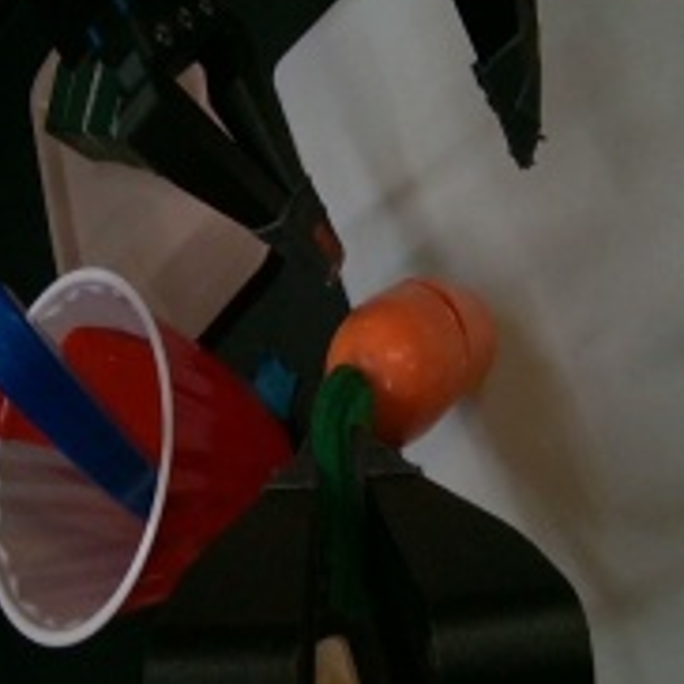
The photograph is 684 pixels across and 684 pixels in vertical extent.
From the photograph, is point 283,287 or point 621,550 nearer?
point 621,550

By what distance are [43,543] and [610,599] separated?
0.22m

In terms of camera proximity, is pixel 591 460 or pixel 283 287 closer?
pixel 591 460

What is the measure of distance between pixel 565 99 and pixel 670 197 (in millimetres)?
52

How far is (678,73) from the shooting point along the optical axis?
0.23m

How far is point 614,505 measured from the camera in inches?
8.58

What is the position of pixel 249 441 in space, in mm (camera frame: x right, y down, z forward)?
(-38, 31, 243)

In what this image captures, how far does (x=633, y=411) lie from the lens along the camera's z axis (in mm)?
220

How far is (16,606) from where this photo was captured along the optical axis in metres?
0.20

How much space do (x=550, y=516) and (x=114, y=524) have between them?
0.19 metres

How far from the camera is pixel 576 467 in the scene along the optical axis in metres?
0.23

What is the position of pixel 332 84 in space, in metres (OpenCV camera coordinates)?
(-0.005, -0.100, 0.309)

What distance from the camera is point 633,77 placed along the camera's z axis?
240 millimetres

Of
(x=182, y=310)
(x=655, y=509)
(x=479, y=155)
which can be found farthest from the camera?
(x=182, y=310)

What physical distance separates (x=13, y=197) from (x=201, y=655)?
0.43 metres

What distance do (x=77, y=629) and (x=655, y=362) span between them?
0.705ft

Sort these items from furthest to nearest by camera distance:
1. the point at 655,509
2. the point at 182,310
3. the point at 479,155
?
the point at 182,310 > the point at 479,155 > the point at 655,509

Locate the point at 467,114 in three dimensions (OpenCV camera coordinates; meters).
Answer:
(0.057, -0.077, 0.271)

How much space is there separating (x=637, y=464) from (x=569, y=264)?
0.06m

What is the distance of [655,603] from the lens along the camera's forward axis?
0.680ft

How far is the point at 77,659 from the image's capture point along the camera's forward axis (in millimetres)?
324

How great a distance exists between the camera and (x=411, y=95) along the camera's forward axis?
0.940 ft
